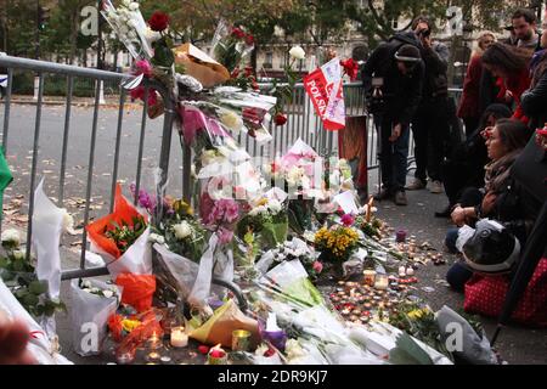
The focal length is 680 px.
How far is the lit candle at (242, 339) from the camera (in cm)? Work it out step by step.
Edges: (241, 329), (241, 351)
Actual size ≈ 11.1 cm
Size in the image = 351 − 329 = 22 px
Distance from the camera = focal length × actual size ÷ size in the image = 680 × 11.1 ÷ 22 = 343.1 cm
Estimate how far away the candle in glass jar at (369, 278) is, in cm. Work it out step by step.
Edges: (370, 269), (370, 286)
Actual size ≈ 12.1 cm
Size in the image = 286 − 269 = 17 px
Distance from the camera = focal length × actual size ÷ size in the image = 680 × 12.1 ÷ 17 = 484.0 cm
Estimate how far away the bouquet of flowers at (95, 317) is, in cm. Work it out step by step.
Edges: (96, 279), (84, 356)
Actual size ≈ 39.5 cm
Size in the image = √((96 − 84)² + (356 − 279)²) = 78 px
Distance from the camera = focal length × actual size ÷ size in the image = 680 × 39.5 ÷ 78 = 344.4 cm
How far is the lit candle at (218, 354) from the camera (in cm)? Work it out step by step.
Edges: (207, 354), (227, 354)
Actual size ≈ 9.6 cm
Size in the image = 227 − 207 = 20 px
Distance from the camera = focal length × actual size ÷ size in the image = 680 × 9.6 ÷ 20 = 326.4 cm
